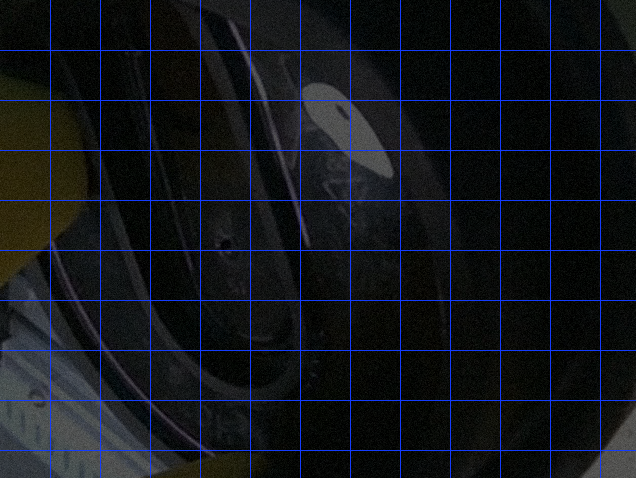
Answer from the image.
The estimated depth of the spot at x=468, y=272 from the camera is 2.5 inches.
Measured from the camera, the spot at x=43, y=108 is 3.5 inches away.
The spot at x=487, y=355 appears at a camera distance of 2.6 inches.
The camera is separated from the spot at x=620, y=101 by 2.6 inches.
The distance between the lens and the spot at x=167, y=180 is 3.9 inches.
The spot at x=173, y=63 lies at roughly 3.5 inches from the camera.
